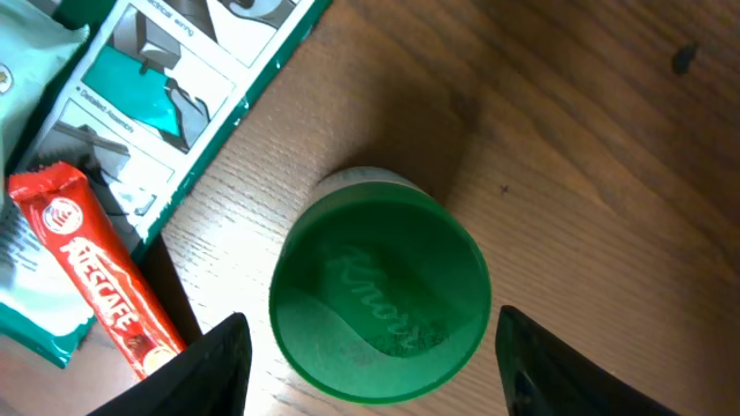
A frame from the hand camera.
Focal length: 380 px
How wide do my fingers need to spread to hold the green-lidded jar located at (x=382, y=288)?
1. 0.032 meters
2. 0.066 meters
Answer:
2
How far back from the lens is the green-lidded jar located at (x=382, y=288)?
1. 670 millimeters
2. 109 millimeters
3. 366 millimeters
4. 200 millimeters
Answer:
2
